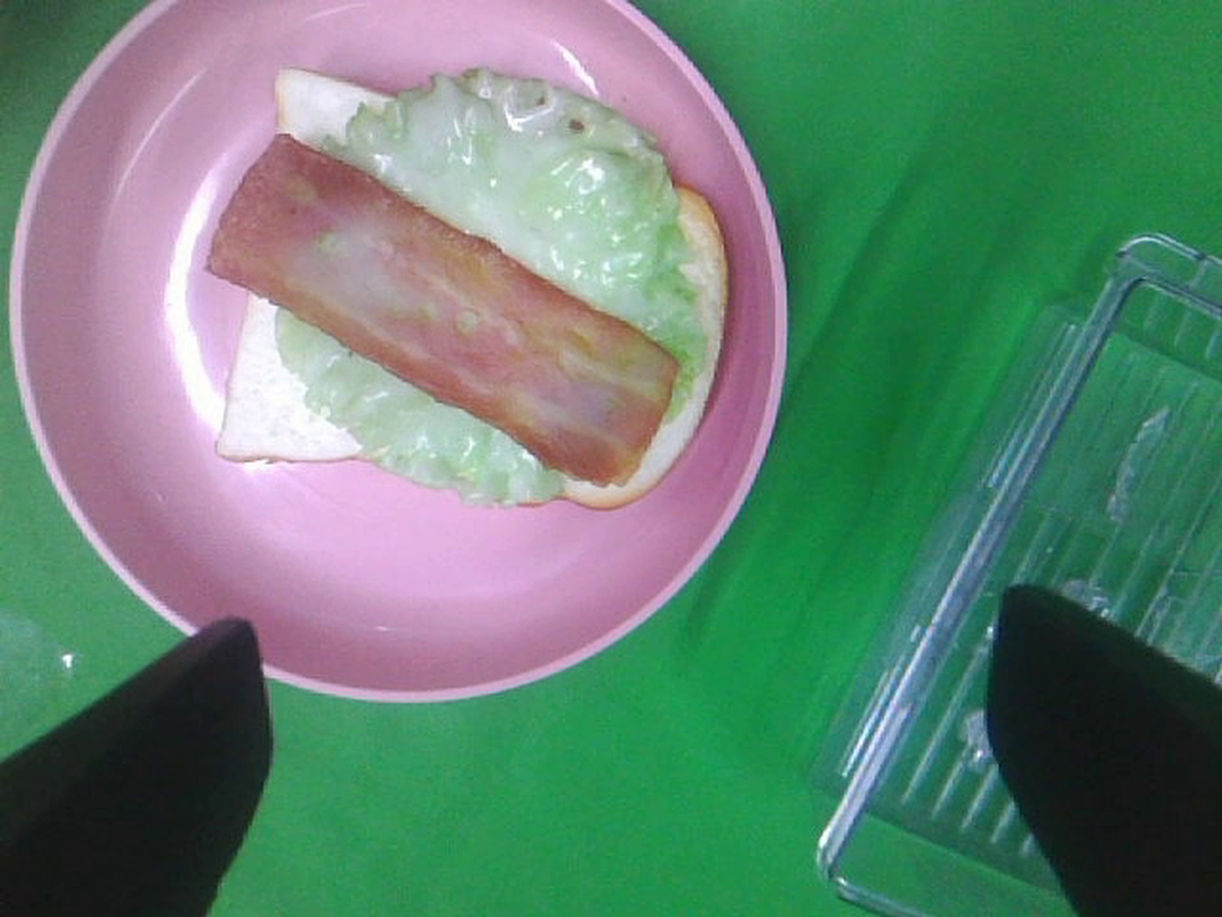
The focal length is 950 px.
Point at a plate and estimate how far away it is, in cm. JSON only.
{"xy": [384, 591], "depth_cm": 28.6}
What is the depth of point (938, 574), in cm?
30.0
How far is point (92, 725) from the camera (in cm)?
9.1
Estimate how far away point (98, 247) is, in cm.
26.5
